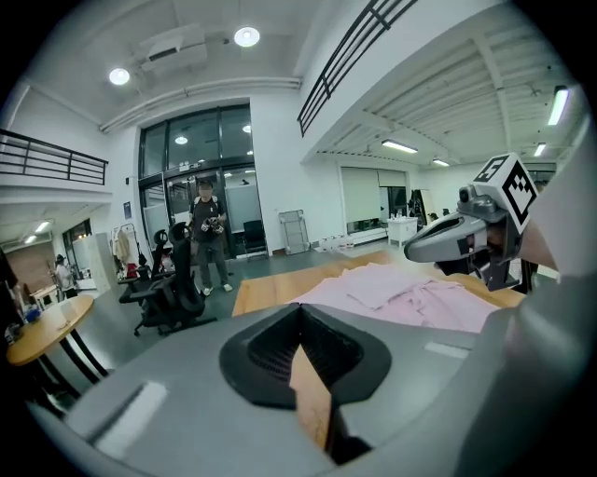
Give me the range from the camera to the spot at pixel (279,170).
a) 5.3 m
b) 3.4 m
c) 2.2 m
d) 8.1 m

b

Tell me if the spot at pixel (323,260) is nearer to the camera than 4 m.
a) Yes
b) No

a

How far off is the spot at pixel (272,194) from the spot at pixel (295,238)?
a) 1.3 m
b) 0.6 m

a

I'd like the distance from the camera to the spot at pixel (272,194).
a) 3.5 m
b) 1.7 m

a

